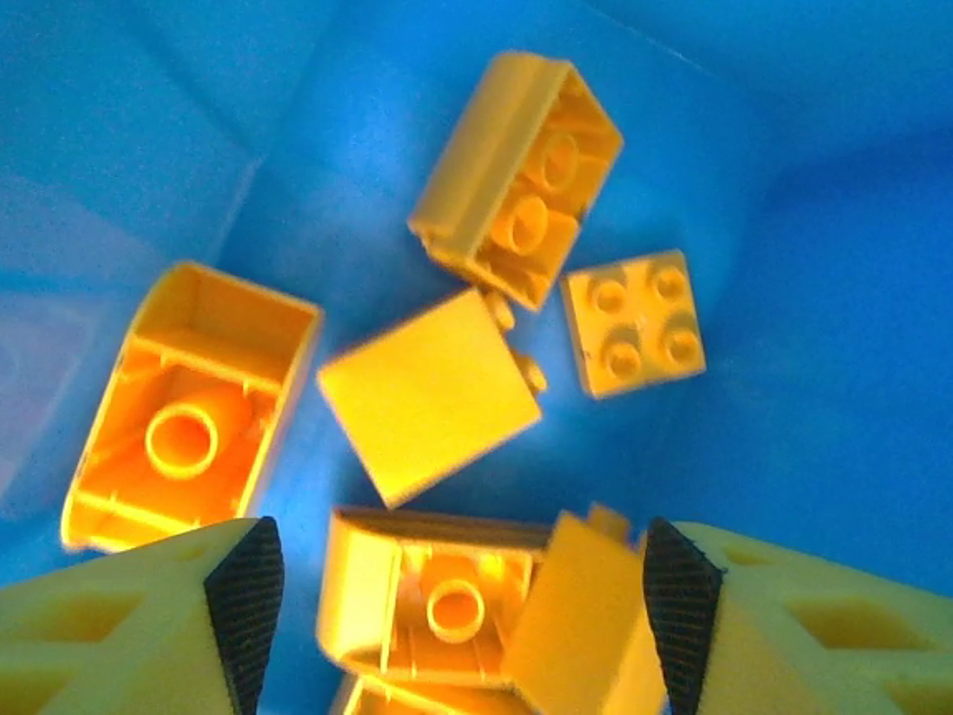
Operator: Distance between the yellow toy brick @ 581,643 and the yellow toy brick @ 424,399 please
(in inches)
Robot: Approx. 2.4 in
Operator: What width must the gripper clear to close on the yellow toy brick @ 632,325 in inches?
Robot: Approx. 1.2 in
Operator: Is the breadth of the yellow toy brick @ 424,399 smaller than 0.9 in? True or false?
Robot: False
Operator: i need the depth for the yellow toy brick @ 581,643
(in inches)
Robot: Approx. 5.2 in
